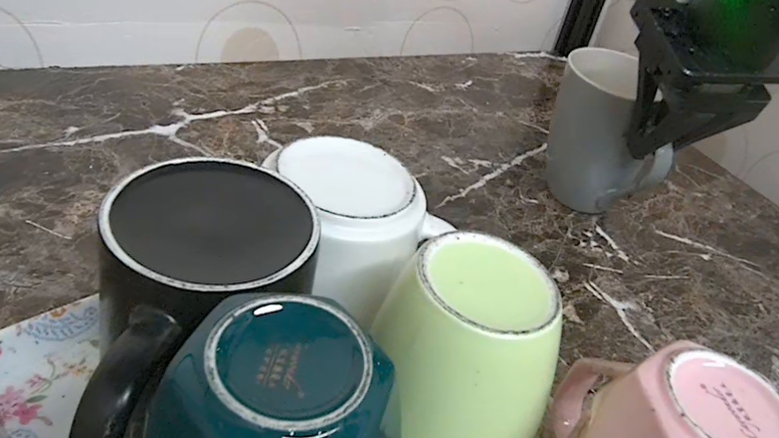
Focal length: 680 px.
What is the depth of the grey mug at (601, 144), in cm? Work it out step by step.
Actual span ≈ 10.7 cm
Edge pixels: (567, 59), (623, 198)
Span in pixels = √((623 - 567)² + (198 - 59)²) = 150 px
Depth = focal length · actual span / span in pixels = 680 · 10.7 / 150 = 48.5 cm
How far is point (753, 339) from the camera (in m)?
0.46
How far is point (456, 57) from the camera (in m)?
0.72
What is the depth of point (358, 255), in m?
0.30
